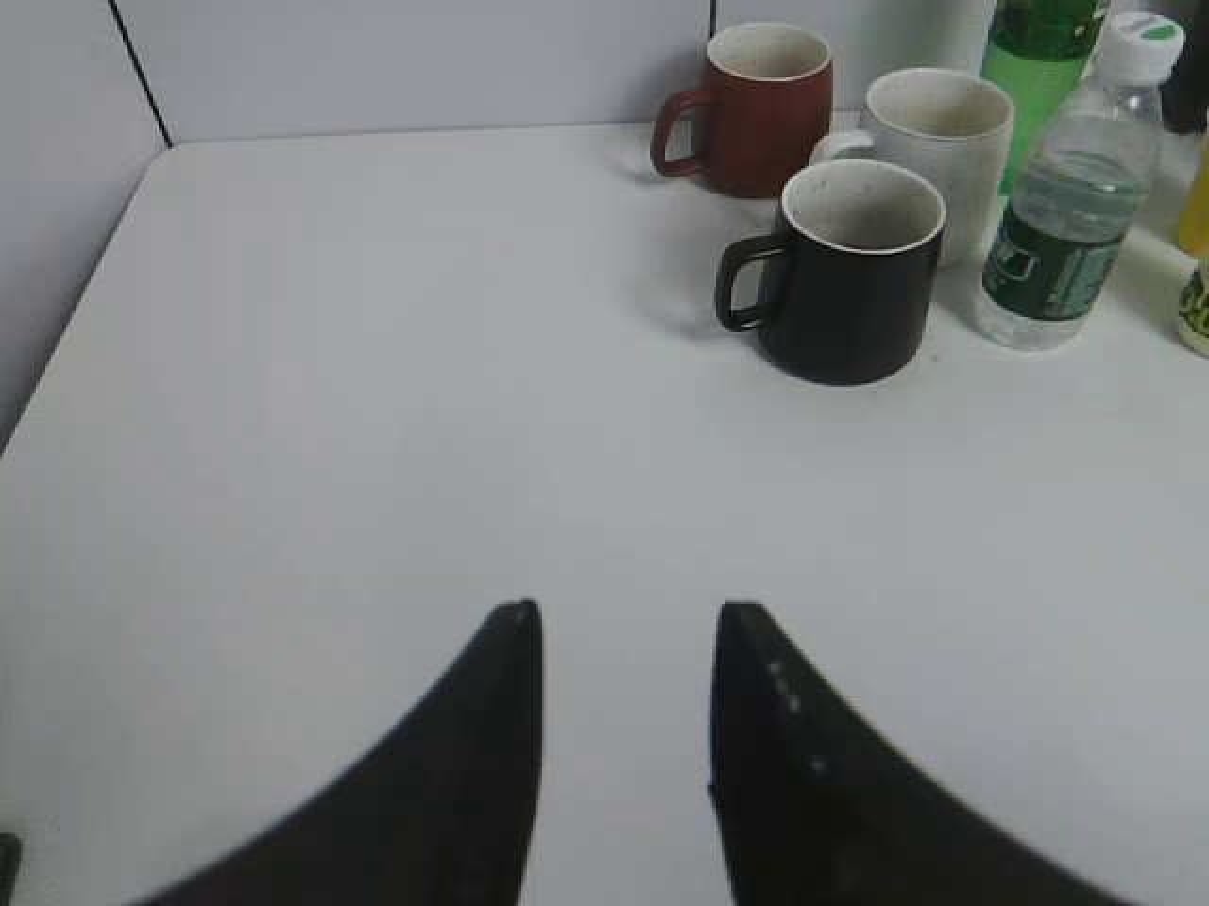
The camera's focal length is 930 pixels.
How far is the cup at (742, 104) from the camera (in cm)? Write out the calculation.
Real size ~ 9.0 cm
Edges: (692, 90), (827, 128)
Size in pixels = sqrt((827 - 692)**2 + (128 - 90)**2) = 140 px
Distance from the camera = focal length * real size / size in pixels = 930 * 9.0 / 140 = 59.8 cm
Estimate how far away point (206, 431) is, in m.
0.476
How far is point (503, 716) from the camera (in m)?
0.088
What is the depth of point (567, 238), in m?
0.590
